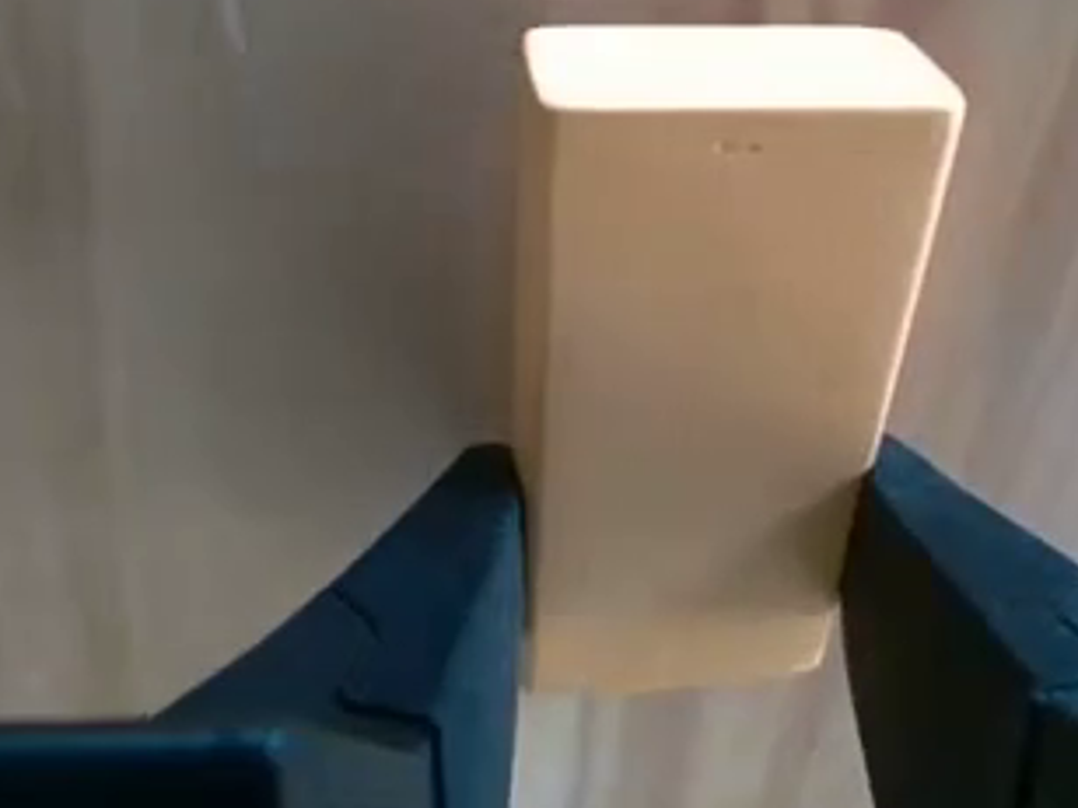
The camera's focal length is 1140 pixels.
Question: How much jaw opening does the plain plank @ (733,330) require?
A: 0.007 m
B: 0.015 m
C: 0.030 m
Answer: C

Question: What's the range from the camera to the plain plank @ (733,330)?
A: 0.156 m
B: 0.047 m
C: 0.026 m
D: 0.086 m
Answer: D

